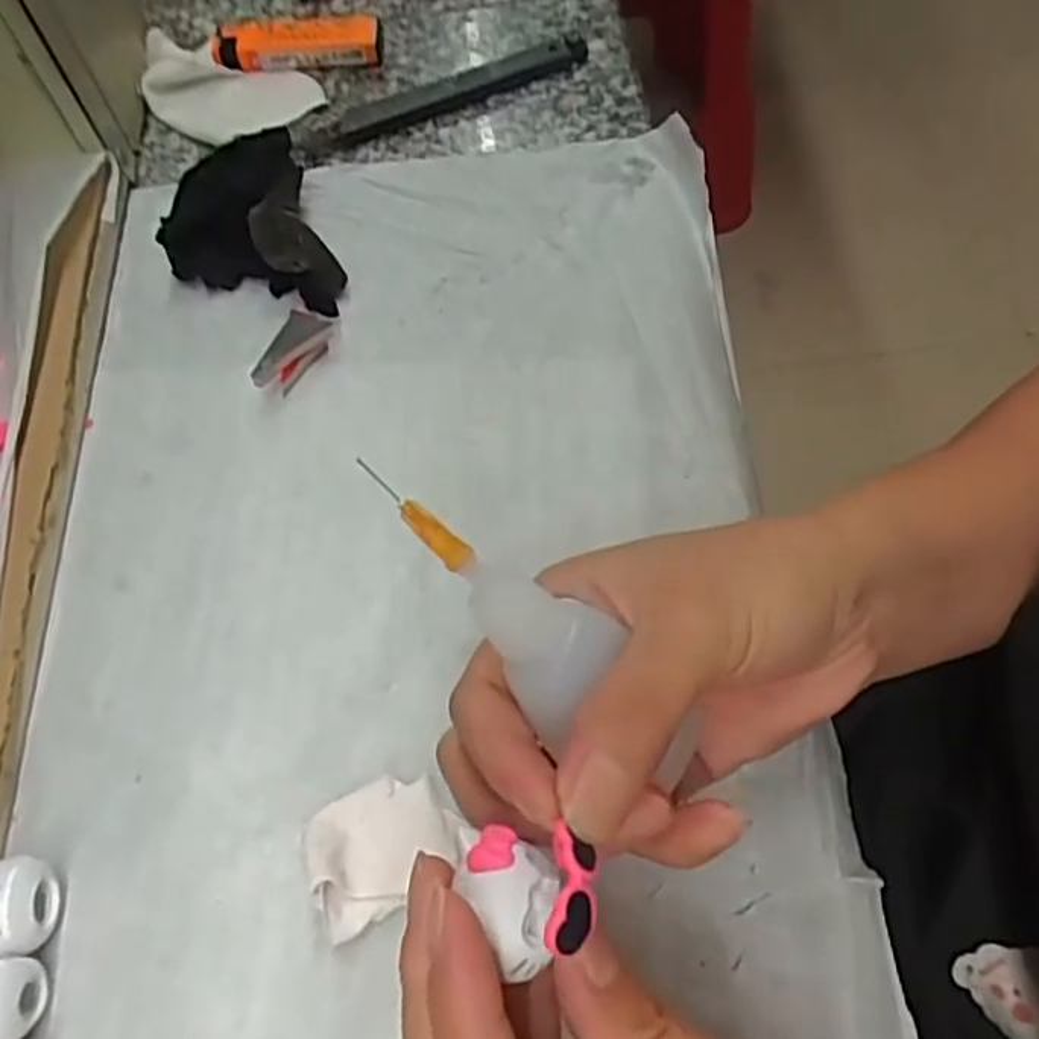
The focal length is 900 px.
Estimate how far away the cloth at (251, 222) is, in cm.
36.3
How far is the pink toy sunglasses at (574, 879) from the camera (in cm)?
16.0
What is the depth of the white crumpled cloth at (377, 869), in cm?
24.7
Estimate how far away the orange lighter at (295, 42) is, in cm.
42.2
